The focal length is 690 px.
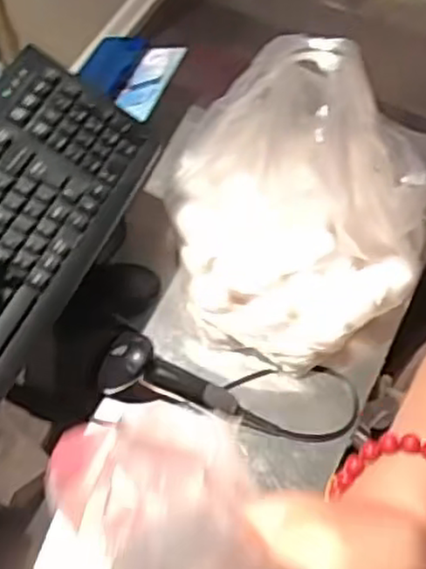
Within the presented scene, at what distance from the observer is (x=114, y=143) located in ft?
2.196

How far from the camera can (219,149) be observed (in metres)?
0.739

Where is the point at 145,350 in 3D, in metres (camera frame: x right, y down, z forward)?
(-0.068, 0.066, 0.696)

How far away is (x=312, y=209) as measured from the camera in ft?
2.461

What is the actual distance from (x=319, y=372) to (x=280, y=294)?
0.376ft

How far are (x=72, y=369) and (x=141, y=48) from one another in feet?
1.429

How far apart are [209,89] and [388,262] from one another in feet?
3.002

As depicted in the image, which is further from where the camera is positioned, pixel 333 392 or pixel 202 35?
pixel 202 35

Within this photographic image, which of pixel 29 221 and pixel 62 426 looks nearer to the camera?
pixel 29 221

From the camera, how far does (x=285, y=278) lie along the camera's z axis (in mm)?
712

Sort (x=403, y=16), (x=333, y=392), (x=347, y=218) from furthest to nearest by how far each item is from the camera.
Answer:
(x=403, y=16), (x=333, y=392), (x=347, y=218)

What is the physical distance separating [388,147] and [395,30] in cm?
73.5

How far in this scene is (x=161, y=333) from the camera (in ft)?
2.568

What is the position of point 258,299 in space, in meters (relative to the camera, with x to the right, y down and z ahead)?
(0.045, 0.015, 0.703)

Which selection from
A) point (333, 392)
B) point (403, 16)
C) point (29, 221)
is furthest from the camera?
point (403, 16)

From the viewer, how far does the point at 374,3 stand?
1.288m

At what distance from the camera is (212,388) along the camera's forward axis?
2.295 feet

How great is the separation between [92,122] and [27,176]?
88mm

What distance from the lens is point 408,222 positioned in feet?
2.351

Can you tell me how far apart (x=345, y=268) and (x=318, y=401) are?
144mm

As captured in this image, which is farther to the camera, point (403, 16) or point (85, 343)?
point (403, 16)

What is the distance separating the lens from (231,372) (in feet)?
2.606

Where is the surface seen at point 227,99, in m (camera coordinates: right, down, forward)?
(0.013, -0.181, 0.685)
